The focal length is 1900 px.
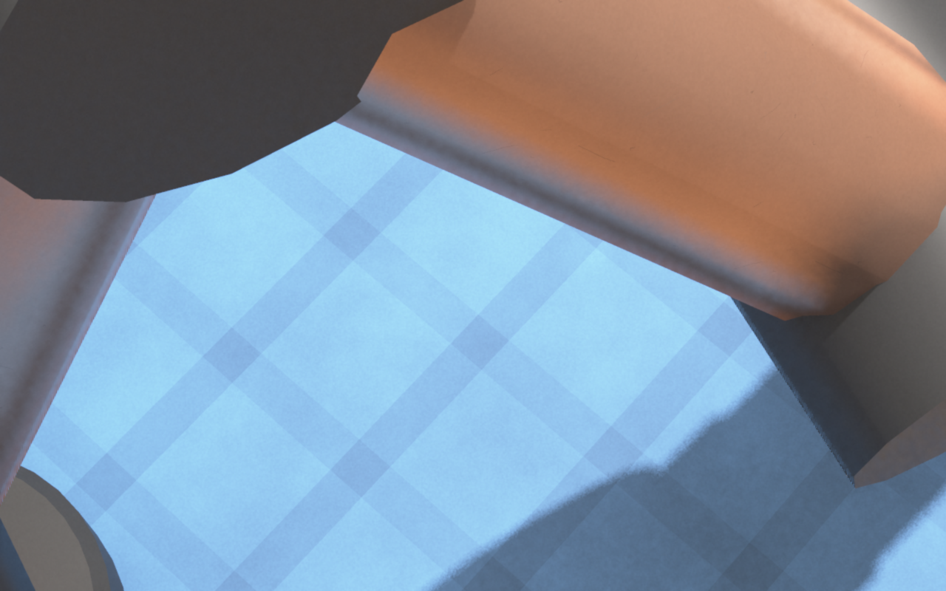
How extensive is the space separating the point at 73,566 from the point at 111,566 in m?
0.022

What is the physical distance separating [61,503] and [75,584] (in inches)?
0.94

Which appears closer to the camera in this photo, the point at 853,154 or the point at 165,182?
the point at 165,182

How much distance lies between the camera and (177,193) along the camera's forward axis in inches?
23.32

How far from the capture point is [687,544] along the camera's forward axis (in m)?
0.553

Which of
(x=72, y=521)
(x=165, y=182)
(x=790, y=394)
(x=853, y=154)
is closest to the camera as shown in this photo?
(x=165, y=182)

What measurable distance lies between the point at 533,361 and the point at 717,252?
245 mm

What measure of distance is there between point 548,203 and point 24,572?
18.3cm

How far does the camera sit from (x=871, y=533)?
21.80 inches

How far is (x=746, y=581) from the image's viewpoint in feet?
1.800

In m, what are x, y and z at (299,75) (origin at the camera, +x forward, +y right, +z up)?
(0.259, -0.024, 0.030)

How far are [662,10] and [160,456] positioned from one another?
313 mm

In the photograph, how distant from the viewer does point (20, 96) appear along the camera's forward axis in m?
0.227

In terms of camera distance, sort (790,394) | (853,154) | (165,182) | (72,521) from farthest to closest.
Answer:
(790,394), (72,521), (853,154), (165,182)

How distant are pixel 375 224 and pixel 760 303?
0.810 ft

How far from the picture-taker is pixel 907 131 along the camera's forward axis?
33.6 cm

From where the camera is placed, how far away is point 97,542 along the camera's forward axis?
52.5 cm

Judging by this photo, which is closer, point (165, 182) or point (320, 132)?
point (165, 182)

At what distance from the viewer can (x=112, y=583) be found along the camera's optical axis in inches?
20.63

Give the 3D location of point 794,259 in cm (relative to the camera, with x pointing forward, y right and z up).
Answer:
(33.7, 5.7, 0.6)

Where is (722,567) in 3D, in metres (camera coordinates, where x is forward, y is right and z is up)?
(0.550, 0.072, -0.079)

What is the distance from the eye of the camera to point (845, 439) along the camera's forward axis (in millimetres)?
366

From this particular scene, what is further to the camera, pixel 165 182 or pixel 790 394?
pixel 790 394
